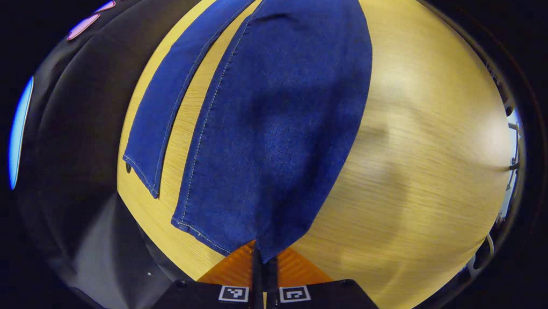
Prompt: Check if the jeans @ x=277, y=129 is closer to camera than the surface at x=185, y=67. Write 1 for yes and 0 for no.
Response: 1

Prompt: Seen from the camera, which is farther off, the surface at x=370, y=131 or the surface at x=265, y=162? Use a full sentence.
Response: Seen from the camera, of the surface at x=370, y=131 and the surface at x=265, y=162 the further one is the surface at x=265, y=162.

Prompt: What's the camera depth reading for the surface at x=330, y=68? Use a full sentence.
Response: In this image, the depth of the surface at x=330, y=68 is roughly 119 mm.

